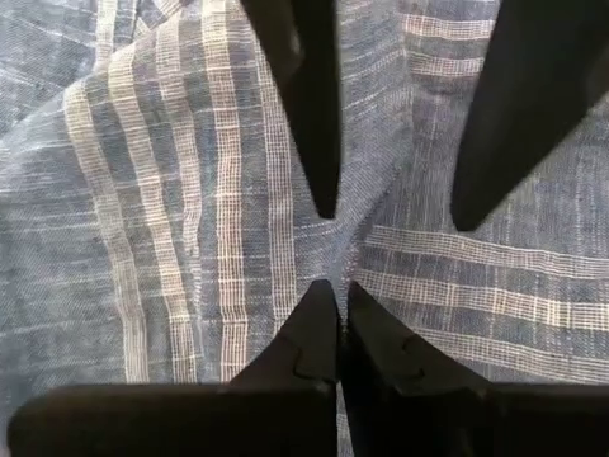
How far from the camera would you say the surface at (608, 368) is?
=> 12.2 centimeters.
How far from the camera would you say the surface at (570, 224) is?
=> 14.1 centimeters.
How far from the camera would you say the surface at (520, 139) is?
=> 8.1 centimeters.
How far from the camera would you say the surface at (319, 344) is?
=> 7.0 centimeters.
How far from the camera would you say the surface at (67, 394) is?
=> 3.5 centimeters.
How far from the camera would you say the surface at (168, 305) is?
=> 14.1 centimeters.
